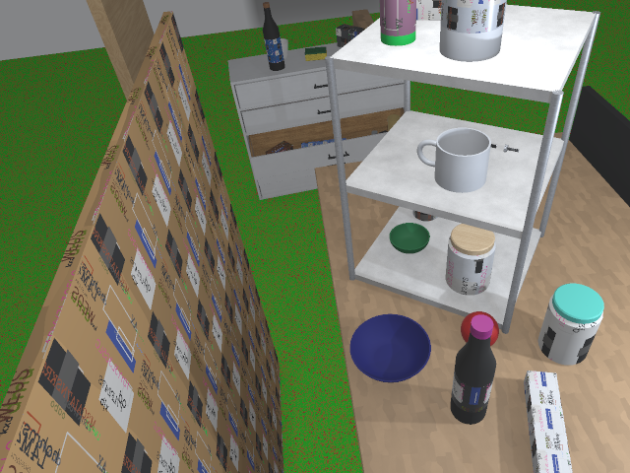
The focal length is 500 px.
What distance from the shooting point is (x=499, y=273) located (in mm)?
1013

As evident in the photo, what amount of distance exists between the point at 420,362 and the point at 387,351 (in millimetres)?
72

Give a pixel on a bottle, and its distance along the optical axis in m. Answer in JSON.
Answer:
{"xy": [473, 373], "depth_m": 0.711}

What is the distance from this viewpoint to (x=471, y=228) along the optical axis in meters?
0.941

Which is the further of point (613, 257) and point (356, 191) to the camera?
point (613, 257)

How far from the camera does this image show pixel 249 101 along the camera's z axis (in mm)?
2449

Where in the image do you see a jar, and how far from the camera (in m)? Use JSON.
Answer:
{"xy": [470, 259], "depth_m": 0.909}

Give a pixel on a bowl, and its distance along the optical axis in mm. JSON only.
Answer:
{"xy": [409, 237], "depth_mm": 1120}

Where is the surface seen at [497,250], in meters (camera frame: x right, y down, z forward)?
(0.400, 0.031, 1.062)

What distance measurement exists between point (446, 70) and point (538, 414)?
545mm

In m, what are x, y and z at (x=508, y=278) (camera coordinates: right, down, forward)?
(0.400, 0.087, 1.001)

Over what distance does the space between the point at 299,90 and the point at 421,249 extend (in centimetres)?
160.6

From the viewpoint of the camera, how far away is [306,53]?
245.4 centimetres

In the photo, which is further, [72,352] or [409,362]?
[409,362]

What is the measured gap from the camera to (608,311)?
0.927 metres

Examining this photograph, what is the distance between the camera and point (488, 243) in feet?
2.966

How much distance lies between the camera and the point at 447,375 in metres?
0.875

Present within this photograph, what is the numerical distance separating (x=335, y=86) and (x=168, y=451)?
22.89 inches

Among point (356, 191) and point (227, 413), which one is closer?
point (356, 191)

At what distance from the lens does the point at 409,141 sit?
38.98 inches
